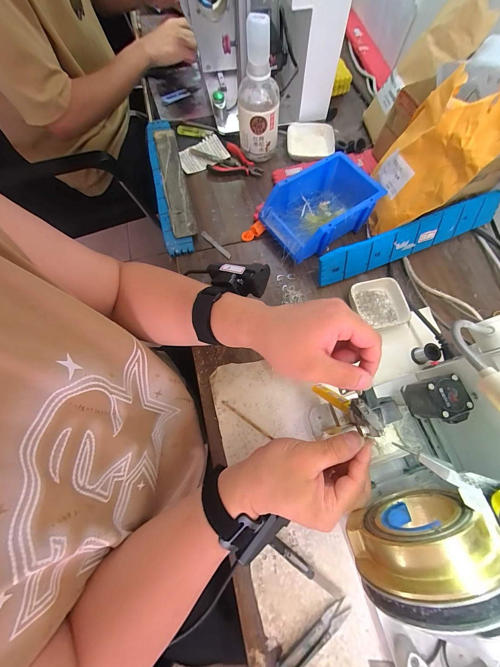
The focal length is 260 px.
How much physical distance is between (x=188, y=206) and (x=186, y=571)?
0.541m

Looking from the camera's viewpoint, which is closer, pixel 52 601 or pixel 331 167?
pixel 52 601

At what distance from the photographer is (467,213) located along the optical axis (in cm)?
43.3

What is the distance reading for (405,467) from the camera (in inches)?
13.94

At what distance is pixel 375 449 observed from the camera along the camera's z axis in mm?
357

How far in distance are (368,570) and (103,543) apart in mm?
239

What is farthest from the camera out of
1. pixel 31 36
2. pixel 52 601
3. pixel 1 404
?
pixel 31 36

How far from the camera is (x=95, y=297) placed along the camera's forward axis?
296mm

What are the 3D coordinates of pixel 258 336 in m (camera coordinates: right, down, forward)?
(0.010, 0.002, 0.269)

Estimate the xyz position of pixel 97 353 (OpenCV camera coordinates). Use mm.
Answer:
(-154, 18, 278)

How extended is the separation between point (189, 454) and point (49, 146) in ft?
2.682

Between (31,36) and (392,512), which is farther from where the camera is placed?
(31,36)

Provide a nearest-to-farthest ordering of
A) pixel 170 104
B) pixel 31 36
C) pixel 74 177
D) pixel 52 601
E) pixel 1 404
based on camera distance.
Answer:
pixel 1 404 → pixel 52 601 → pixel 31 36 → pixel 170 104 → pixel 74 177

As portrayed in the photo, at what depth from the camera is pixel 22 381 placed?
0.690 ft

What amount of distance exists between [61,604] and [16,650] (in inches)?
1.80

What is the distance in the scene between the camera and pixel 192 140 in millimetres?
590

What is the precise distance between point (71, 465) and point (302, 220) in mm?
497

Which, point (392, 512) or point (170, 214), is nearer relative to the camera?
point (392, 512)

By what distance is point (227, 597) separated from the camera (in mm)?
407

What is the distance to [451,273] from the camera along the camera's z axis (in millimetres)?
465

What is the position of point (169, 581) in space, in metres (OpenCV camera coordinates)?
(-0.079, 0.245, 0.281)

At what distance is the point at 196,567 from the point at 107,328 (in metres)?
0.264

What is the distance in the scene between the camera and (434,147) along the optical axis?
1.141 feet
